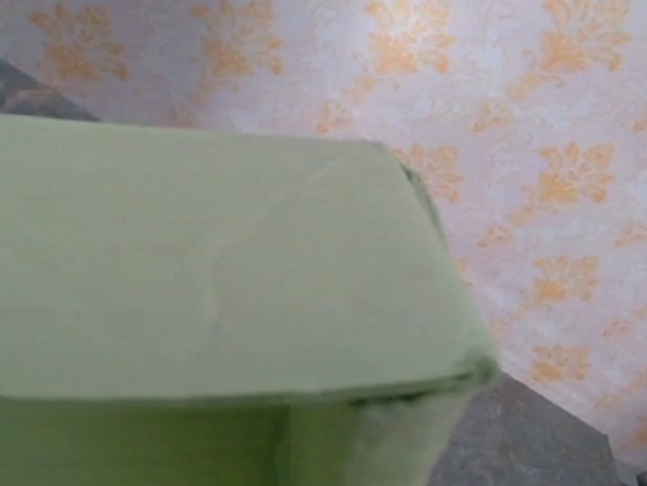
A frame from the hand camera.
The distance from the orange-patterned wall near (535, 128) to the paper box near (63, 249) is 0.403 meters.
A string stretched from the surface at (569, 114) to the surface at (284, 16) would measure 0.177 meters.
Looking at the orange-patterned wall near (535, 128) and the paper box near (63, 249), the camera sits closer to the paper box.
Of the surface at (219, 79) and the surface at (602, 231), the camera is closer to the surface at (219, 79).
